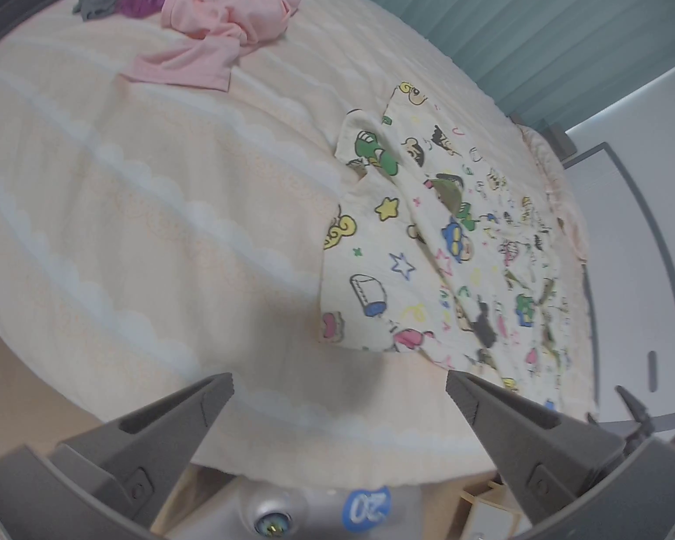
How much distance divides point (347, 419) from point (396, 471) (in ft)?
0.258

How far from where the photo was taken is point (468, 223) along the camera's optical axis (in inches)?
9.43

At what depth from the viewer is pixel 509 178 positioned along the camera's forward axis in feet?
1.422

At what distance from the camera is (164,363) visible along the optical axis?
0.098 m

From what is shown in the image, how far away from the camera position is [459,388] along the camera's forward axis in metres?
0.080

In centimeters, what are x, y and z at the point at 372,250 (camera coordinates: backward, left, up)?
(-15.8, -2.5, 1.4)

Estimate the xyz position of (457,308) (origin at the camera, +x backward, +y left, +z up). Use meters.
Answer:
(-0.194, -0.111, -0.036)

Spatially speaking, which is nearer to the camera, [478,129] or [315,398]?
[315,398]

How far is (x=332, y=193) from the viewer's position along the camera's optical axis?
0.171m

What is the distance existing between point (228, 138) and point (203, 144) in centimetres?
2.0

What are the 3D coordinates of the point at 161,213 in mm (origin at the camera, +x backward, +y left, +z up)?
(-114, 107, 34)

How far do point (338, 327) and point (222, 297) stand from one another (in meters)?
0.070

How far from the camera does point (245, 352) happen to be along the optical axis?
0.386 ft

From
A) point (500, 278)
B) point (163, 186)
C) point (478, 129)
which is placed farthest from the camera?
point (478, 129)

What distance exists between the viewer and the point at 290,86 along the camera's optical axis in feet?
0.642

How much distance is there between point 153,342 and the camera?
0.320ft

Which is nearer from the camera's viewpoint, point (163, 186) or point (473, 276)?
point (163, 186)

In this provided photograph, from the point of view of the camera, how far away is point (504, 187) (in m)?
0.355

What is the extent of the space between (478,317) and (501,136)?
0.736 m

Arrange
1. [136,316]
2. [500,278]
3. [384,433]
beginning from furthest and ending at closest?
1. [500,278]
2. [384,433]
3. [136,316]

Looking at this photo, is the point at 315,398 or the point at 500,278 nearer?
the point at 315,398

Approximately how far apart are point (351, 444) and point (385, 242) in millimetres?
145

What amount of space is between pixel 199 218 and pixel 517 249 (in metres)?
0.417
